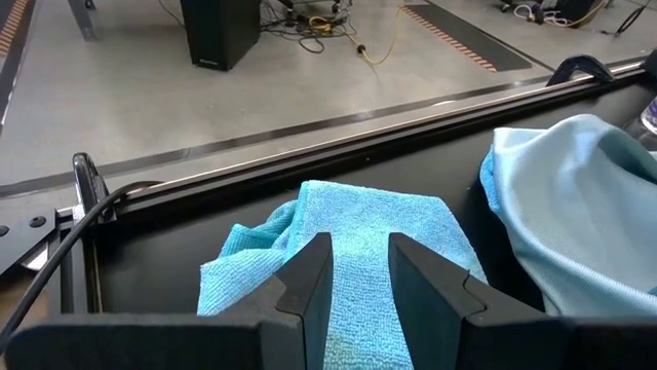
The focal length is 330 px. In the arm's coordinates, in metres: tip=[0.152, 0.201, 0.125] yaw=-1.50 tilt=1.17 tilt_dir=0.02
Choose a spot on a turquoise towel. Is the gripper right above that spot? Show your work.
Turquoise towel: at (371, 222)
Going straight down, the gripper lands at: (337, 335)
Offset right in the image ≈ 0.025 m
Offset up in the image ≈ 0.083 m
Image right, in the arm's axes = (cos(yaw), sin(yaw)) = (cos(-1.50), sin(-1.50)) = (0.071, -0.997)
Image up, in the arm's axes = (-sin(yaw), cos(yaw)) = (0.997, 0.071)
Move = offset right × image right + offset up × image up = 0.025 × (0.071, -0.997) + 0.083 × (0.997, 0.071) = (0.085, -0.019) m
Target = tip + move = (0.152, 0.201) + (0.085, -0.019) = (0.237, 0.182) m
Distance to move = √(0.085² + (-0.019)²) = 0.087 m
Lined up (within 0.02 m)? 0.087 ≥ 0.02, so no
